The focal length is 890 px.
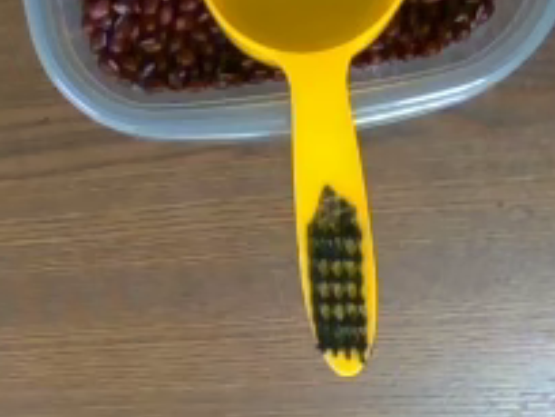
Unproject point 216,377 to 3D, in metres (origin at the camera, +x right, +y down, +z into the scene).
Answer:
(-0.026, 0.069, 0.363)

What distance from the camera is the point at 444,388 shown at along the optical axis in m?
0.365

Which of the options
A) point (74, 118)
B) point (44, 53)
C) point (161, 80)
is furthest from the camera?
point (74, 118)

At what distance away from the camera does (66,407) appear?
14.36 inches

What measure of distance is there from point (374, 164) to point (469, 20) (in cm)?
7.2

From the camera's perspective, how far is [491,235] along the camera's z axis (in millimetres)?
354

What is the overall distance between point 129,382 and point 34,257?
2.58 inches

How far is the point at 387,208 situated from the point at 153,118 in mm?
114

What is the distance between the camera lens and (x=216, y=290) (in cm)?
35.6

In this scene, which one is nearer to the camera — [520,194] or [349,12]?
[349,12]

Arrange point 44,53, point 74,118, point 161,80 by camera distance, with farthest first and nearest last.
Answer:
point 74,118 → point 161,80 → point 44,53

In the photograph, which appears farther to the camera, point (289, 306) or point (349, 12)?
point (289, 306)

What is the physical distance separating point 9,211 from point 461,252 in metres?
0.179

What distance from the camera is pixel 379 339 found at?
361mm

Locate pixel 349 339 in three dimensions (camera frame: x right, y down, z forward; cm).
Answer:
(2.0, 3.8, 26.3)

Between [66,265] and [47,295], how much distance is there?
0.051ft

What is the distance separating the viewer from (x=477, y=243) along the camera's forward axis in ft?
1.164

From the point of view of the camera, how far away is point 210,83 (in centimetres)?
30.0

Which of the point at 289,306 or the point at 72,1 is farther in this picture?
the point at 289,306

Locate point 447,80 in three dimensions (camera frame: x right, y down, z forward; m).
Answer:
(0.049, -0.038, 0.276)

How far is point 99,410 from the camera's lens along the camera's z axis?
14.38 inches

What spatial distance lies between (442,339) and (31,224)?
0.170 metres

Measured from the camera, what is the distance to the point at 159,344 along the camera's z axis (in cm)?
36.0
